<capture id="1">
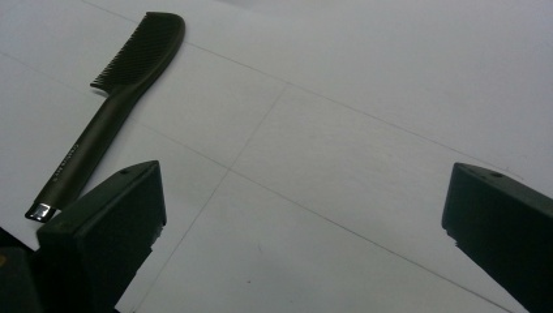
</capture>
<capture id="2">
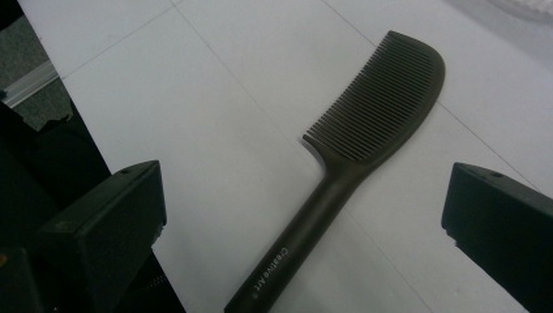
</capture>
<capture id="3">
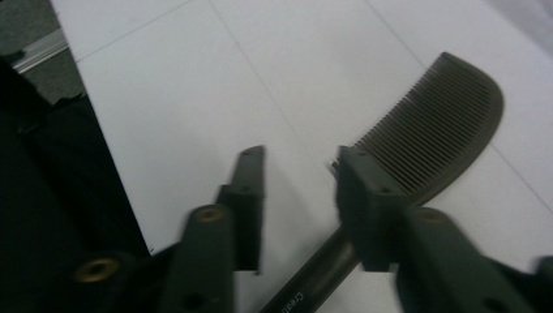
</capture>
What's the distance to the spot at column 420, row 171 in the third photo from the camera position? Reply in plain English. 15.5 centimetres, roughly.
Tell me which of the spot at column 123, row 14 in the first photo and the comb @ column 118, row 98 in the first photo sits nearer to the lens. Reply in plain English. The comb @ column 118, row 98 in the first photo is closer to the camera.
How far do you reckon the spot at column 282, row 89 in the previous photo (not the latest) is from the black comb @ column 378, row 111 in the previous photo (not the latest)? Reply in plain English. Close to 6.6 centimetres.
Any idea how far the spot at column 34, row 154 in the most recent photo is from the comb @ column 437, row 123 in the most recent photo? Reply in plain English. Best guess: 26.0 centimetres.
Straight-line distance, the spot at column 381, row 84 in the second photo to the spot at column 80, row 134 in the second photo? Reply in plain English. 27.6 centimetres
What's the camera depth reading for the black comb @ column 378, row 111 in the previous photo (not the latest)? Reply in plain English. About 18.0 centimetres.
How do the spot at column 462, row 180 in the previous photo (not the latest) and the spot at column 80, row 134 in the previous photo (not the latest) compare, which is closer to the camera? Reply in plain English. the spot at column 462, row 180 in the previous photo (not the latest)
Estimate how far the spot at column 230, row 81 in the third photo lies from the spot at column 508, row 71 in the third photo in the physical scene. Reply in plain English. About 17.3 centimetres.
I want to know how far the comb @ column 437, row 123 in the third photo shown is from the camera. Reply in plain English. 16.3 centimetres.
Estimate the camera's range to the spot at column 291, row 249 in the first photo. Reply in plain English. That's 18.2 centimetres.
